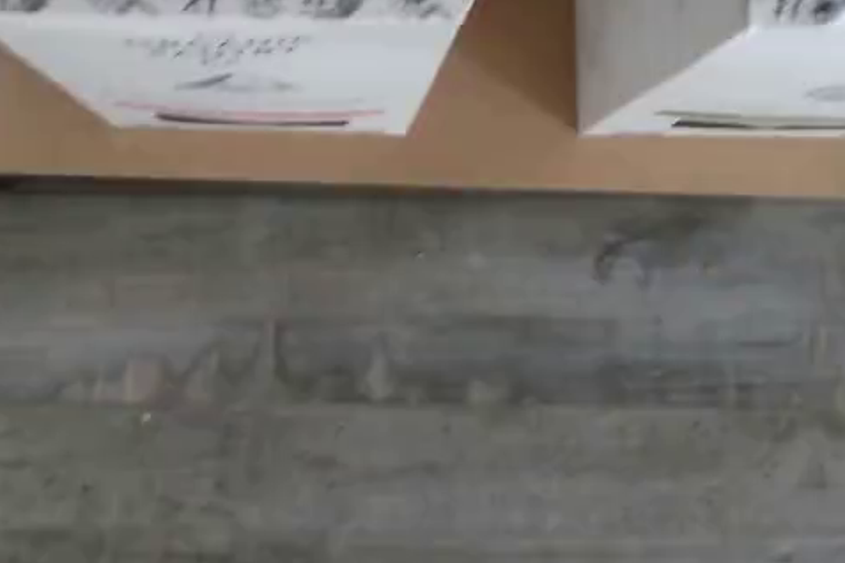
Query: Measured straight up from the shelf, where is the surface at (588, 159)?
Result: approximately 0 mm
